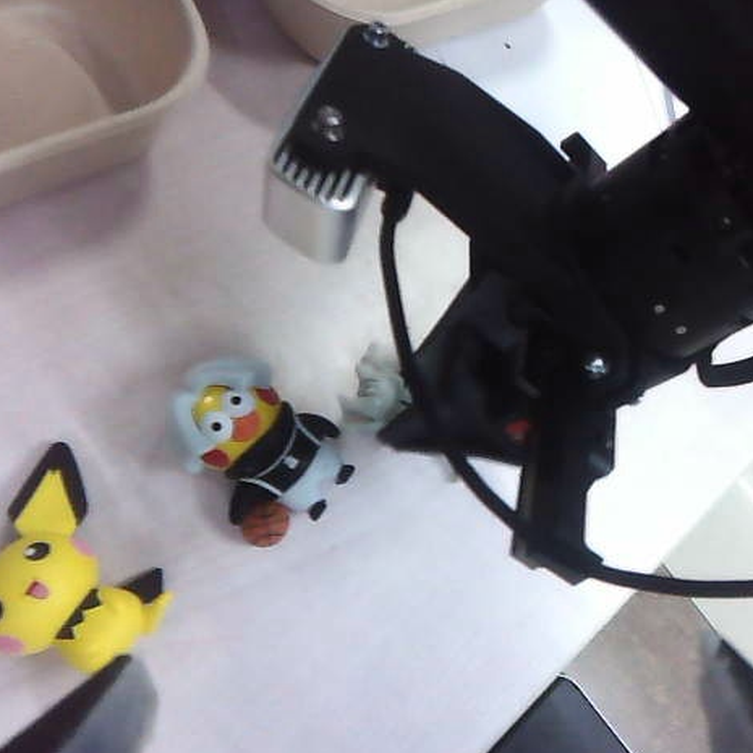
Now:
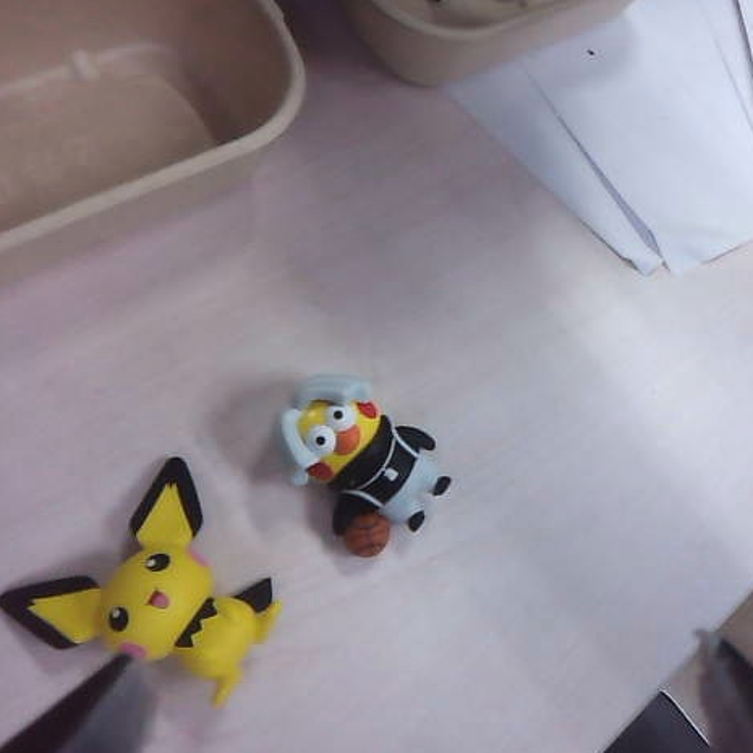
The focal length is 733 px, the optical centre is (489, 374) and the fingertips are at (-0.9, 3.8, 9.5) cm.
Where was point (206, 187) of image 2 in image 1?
[98, 157]
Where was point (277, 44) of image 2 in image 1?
[180, 15]
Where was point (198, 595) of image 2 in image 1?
[81, 586]
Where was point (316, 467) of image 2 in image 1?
[212, 454]
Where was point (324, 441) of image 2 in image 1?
[220, 427]
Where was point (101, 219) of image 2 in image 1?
out of view
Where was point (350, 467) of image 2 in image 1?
[248, 454]
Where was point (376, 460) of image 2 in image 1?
[275, 448]
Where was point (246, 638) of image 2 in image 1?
[133, 630]
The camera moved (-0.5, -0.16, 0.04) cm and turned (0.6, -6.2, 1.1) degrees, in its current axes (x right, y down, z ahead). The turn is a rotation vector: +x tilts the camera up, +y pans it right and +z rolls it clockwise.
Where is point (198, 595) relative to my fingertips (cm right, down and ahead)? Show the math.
Match in image 1: (81, 586)
Lens distortion: small, but the shift is too small to rely on once the turn is undone
Depth ≈ 21.7 cm
Right of the camera = (x − centre x) × depth / focal length = (198 − 489) × 21.7 / 733 = -8.6 cm
Down from the camera = (y − centre y) × depth / focal length = (595 − 374) × 21.7 / 733 = 6.5 cm
Offset = (right, down, depth) − fingertips = (-8.6, 6.5, 21.7) − (-0.9, 3.8, 9.5) = (-7.7, 2.7, 12.2) cm
Between the fingers? no
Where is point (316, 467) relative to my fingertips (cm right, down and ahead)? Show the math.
Match in image 1: (212, 454)
Lens distortion: small
Corrected for the turn = (212, 454) rotated by (-0.6, 6.2, -1.1) degrees = (301, 463)
Disparity in x = 301 − 316 = -15 px
Pixels from centre = 301 − 489 = -188 px
Depth = (focal length × move right − pixels from centre × move ahead) / disparity = (733 × (-0.5) − (-188) × 0.04) / (-15) = (-366.5 − (-7.52)) / (-15) = -358.98 / (-15) = 23.9 cm
Right of the camera = (x − centre x) × depth / focal length = (316 − 489) × 23.9 / 733 = -5.6 cm
Down from the camera = (y − centre y) × depth / focal length = (467 − 374) × 23.9 / 733 = 3.0 cm
Offset = (right, down, depth) − fingertips = (-5.6, 3.0, 23.9) − (-0.9, 3.8, 9.5) = (-4.7, -0.8, 14.4) cm
Between the fingers? no
